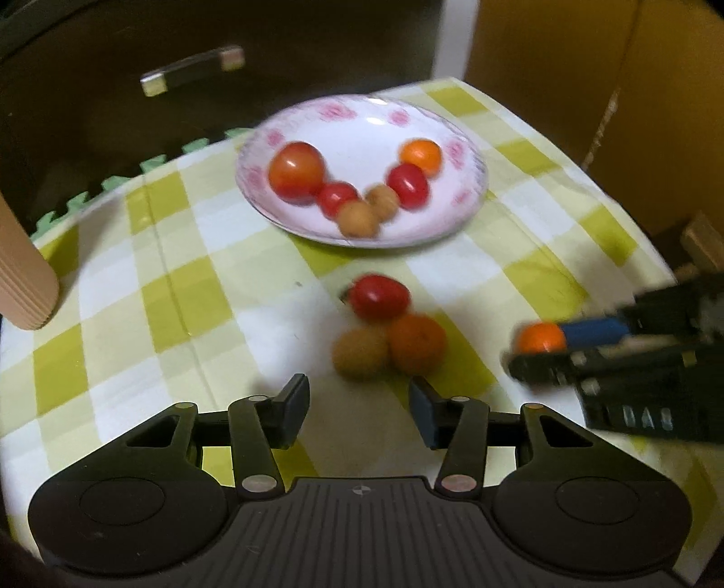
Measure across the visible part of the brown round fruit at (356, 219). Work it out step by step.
True size ~ 2.4 cm
Edges: (336, 221), (377, 218)
Size in the image = sqrt((377 - 336)**2 + (221 - 218)**2) = 41 px
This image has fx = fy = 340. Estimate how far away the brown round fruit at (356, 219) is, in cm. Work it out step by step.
Depth = focal length * true size / size in the image = 340 * 2.4 / 41 = 19.9 cm
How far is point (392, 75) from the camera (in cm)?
32.2
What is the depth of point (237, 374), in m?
0.176
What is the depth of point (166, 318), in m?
0.189
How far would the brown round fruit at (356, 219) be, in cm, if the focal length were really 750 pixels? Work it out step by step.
Depth = focal length * true size / size in the image = 750 * 2.4 / 41 = 43.9 cm
